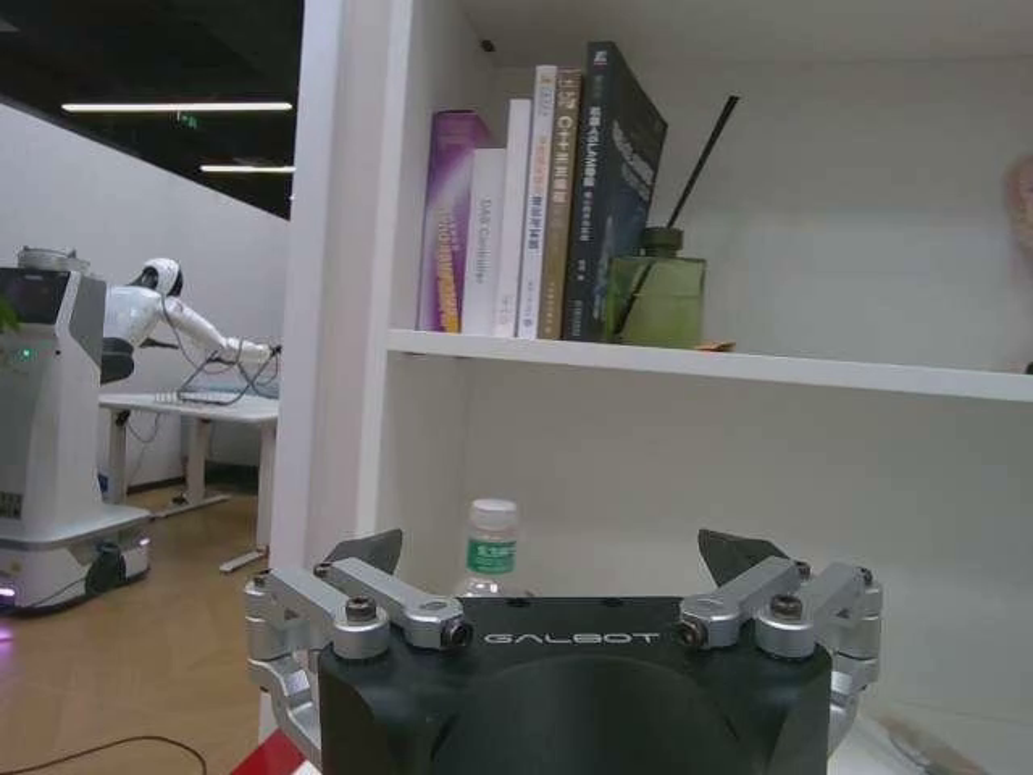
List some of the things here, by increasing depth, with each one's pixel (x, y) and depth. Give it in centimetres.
1. clear plastic water bottle: [493, 527], 53.5 cm
2. brown book: [564, 138], 54.6 cm
3. white book: [546, 76], 54.8 cm
4. white book: [518, 133], 55.5 cm
5. white book: [488, 178], 57.0 cm
6. purple book: [455, 136], 57.4 cm
7. dark blue book: [622, 133], 57.8 cm
8. green glass bottle: [656, 296], 59.3 cm
9. white humanoid robot: [134, 309], 267.0 cm
10. white table: [260, 412], 310.5 cm

